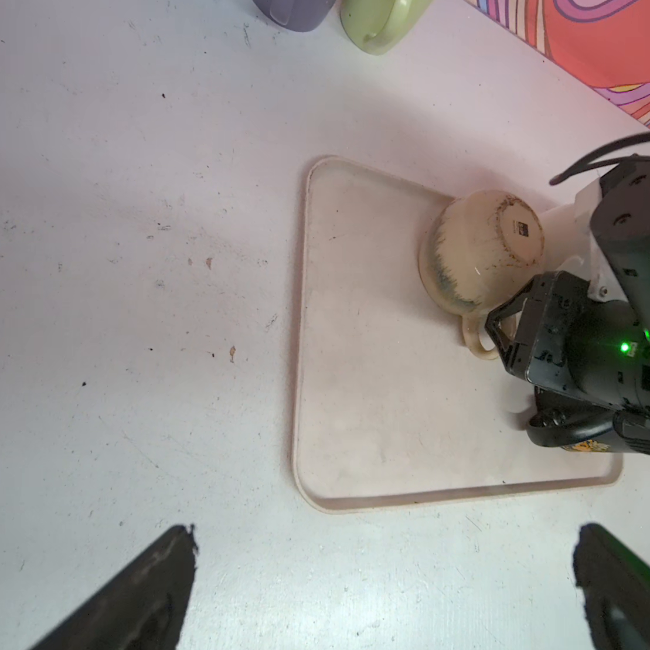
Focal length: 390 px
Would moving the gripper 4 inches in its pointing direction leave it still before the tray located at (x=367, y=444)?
Yes
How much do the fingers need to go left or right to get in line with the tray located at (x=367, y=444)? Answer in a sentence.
The left/right gap between the gripper fingers and the tray located at (x=367, y=444) measures 1.0 centimeters left.
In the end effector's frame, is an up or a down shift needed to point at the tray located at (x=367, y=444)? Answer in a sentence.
In the gripper's frame, the vertical direction toward the tray located at (x=367, y=444) is down.
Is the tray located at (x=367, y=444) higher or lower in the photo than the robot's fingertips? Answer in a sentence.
The tray located at (x=367, y=444) is higher in the photo.
